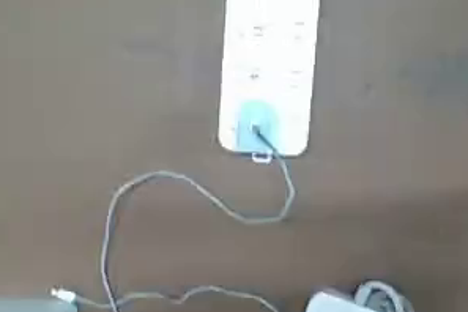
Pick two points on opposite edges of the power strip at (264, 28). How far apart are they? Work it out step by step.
Physical size ≈ 7.9 cm
Endpoints: (226, 26), (315, 32)
Apparent size = sqrt((315 - 226)^2 + (32 - 26)^2) = 89 px
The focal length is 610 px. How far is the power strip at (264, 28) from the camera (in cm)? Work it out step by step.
Depth = focal length * physical size / apparent size = 610 * 7.9 / 89 = 54.1 cm
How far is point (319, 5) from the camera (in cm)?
54.9
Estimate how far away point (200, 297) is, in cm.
60.2
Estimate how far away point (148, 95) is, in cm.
56.6
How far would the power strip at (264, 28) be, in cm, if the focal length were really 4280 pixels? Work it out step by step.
Depth = focal length * physical size / apparent size = 4280 * 7.9 / 89 = 379.9 cm
